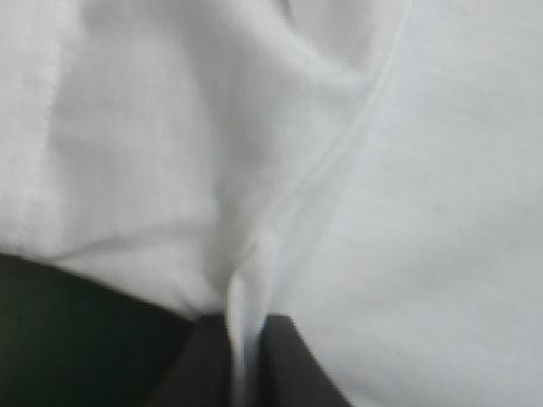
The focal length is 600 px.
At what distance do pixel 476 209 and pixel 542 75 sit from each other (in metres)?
0.035

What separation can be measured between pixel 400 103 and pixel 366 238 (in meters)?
0.032

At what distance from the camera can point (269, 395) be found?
9.6 centimetres

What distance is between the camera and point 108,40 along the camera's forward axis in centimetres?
13.3

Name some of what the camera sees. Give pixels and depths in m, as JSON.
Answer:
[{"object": "T-shirt", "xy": [478, 208], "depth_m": 0.138}]

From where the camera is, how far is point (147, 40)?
0.133 meters

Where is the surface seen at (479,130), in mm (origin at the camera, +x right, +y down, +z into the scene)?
(48, -17, 141)

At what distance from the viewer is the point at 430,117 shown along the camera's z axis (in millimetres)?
140

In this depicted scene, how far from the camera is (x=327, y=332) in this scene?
0.131m

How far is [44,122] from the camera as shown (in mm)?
130

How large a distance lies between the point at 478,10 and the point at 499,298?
6.6cm

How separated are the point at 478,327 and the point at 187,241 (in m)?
0.067

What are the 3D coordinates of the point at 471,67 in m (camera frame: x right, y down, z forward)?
(0.046, -0.031, 0.141)

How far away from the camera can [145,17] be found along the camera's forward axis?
0.436ft

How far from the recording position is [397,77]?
0.457 ft
